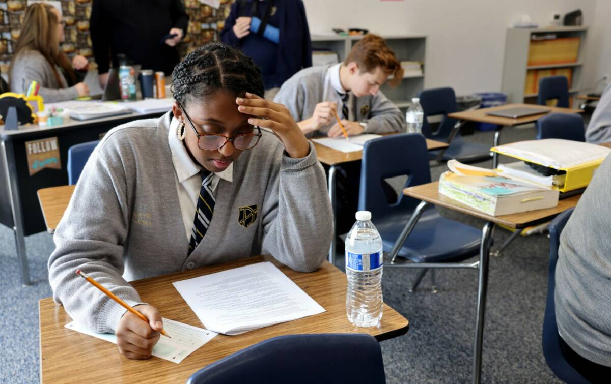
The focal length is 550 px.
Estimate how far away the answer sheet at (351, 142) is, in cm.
281.2
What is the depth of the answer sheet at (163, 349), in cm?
106.7
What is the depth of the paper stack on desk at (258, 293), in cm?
122.4
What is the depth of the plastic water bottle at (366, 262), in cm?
120.0
